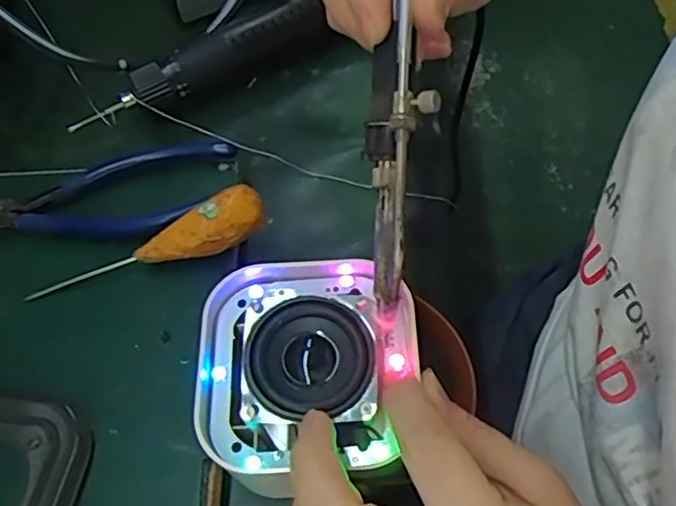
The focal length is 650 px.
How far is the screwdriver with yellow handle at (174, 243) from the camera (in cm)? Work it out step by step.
Edges: (30, 300), (245, 184)
True span ≈ 12.2 cm
Apparent span = √((245 - 30)² + (300 - 184)²) = 244 px
Distance from the camera = focal length × true span / apparent span = 650 × 12.2 / 244 = 32.5 cm
